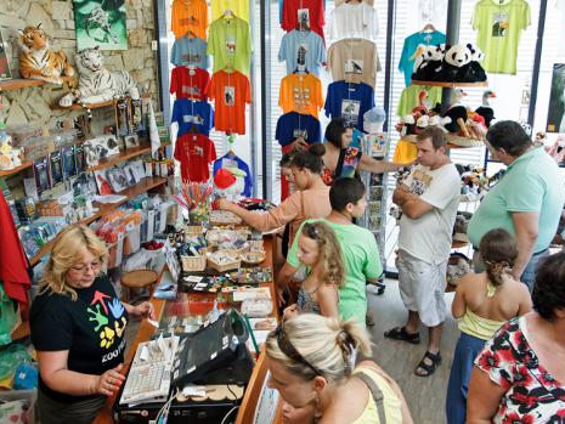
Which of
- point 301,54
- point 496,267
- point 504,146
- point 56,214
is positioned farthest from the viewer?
point 301,54

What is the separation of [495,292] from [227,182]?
310 centimetres

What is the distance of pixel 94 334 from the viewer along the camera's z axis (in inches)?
90.9

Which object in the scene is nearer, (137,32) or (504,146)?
(504,146)

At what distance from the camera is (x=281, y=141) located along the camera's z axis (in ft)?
19.2

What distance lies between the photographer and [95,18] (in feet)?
17.0

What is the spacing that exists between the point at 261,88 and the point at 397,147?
1727 mm

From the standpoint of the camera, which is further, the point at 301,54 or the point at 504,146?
the point at 301,54

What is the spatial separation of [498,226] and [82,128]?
379 cm

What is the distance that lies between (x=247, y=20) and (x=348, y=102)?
1417 mm

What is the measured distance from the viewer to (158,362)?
219cm

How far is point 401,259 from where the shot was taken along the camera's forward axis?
13.9ft

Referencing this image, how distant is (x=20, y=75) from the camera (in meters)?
4.28

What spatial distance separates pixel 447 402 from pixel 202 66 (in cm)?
440

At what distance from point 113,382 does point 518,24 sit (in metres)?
4.66

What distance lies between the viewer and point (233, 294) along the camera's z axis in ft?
10.6

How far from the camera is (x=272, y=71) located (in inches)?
246

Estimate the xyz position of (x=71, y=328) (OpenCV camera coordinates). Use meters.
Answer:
(-0.87, 0.48, 2.23)

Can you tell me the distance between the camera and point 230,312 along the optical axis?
7.55 ft

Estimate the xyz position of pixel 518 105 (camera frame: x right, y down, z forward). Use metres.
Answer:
(2.27, -1.03, 5.31)

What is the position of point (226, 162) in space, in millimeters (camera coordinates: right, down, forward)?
(-627, -558, 6119)

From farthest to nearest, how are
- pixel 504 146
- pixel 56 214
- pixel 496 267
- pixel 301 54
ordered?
pixel 301 54 → pixel 56 214 → pixel 504 146 → pixel 496 267

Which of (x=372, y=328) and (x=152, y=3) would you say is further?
(x=152, y=3)
